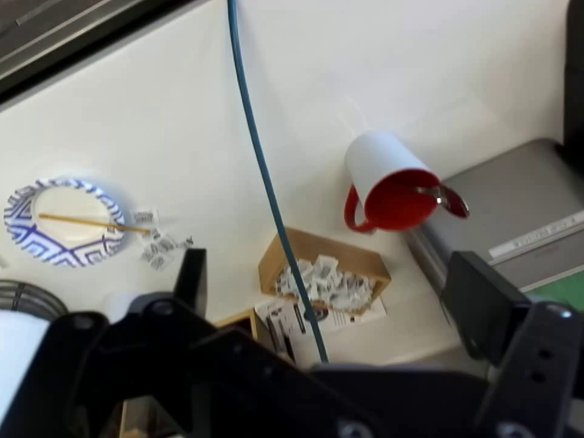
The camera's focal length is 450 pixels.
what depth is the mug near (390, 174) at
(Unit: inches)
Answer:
20.1 inches.
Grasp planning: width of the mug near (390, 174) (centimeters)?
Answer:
9.9 centimeters.
